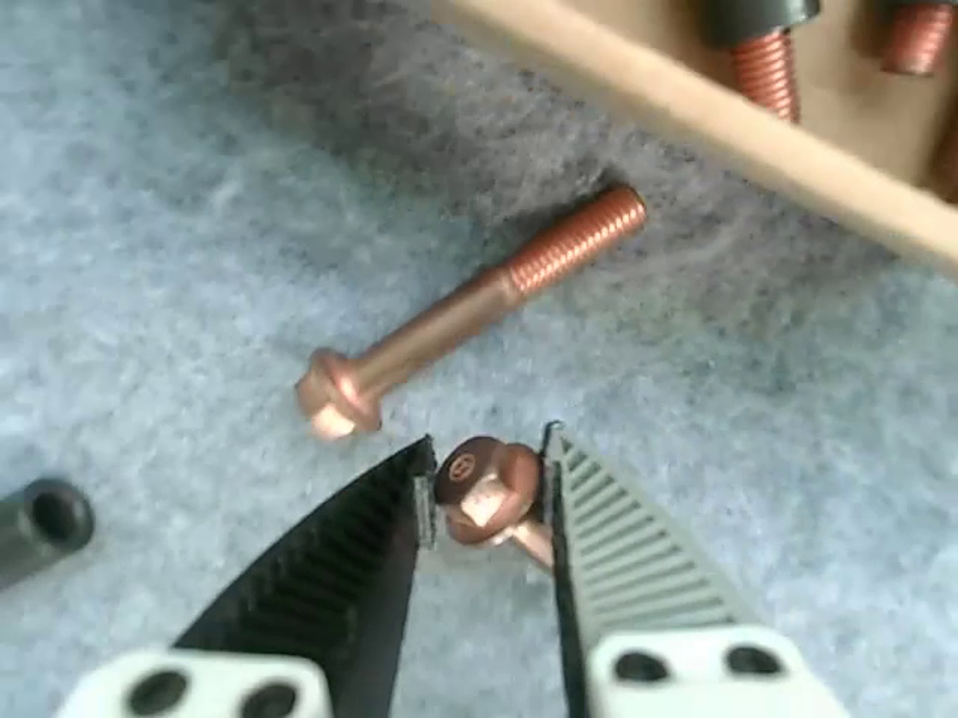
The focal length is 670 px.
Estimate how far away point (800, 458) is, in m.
0.149
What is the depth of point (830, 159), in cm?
7.7
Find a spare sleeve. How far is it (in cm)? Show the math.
Pixel: (38, 524)
Edges: (16, 491), (54, 561)
Size in the image = √((54 − 16)² + (561 − 491)²) = 80 px
Real size ≈ 1.6 cm
Distance = focal length × real size ÷ size in the image = 670 × 1.6 ÷ 80 = 13.4 cm
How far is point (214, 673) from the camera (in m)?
0.073
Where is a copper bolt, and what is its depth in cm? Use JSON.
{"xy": [482, 492], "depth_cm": 11.1}
